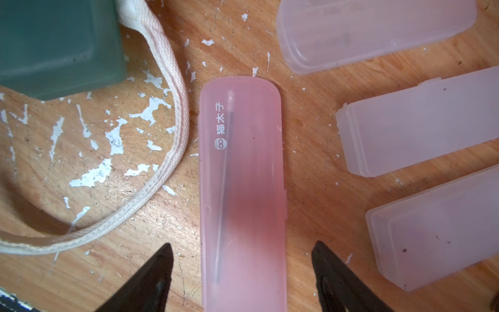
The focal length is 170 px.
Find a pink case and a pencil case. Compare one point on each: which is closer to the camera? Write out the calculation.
Pink case: at (243, 162), depth ≈ 16.4 cm
Pencil case: at (54, 40), depth ≈ 9.8 cm
Compare the depths: 9.8 < 16.4
Answer: pencil case
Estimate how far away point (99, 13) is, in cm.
10.9
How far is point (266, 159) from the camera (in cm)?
16.8
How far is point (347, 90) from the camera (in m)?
0.188
